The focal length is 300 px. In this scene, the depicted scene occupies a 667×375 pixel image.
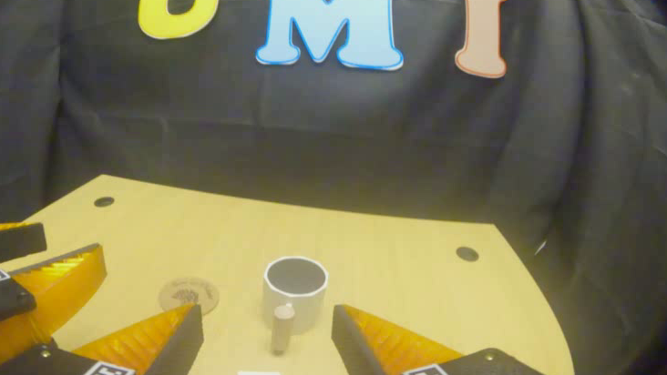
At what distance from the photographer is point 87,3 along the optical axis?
0.60 m

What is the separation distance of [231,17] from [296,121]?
1.281 feet

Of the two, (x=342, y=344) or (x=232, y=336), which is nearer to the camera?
(x=342, y=344)

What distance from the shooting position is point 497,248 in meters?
0.62

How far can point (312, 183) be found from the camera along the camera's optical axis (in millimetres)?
800

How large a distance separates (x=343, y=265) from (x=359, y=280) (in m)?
0.05

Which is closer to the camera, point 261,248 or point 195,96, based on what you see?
point 261,248

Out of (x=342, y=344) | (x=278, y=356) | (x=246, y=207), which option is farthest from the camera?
(x=246, y=207)

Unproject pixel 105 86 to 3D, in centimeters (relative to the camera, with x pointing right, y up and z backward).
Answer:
(-76.8, 40.3, -73.1)

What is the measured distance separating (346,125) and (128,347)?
0.71 m

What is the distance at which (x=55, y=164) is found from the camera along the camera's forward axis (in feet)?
2.60

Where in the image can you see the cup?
(295, 291)

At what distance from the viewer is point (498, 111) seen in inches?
26.58

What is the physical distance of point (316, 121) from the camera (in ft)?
2.42

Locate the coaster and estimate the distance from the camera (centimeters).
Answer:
(189, 292), 39.0 centimeters

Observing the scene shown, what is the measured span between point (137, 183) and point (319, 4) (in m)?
0.75

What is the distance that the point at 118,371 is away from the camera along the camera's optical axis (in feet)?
0.18

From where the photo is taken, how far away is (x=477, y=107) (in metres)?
0.68

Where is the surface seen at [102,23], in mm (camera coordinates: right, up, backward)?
(-782, 676, -640)
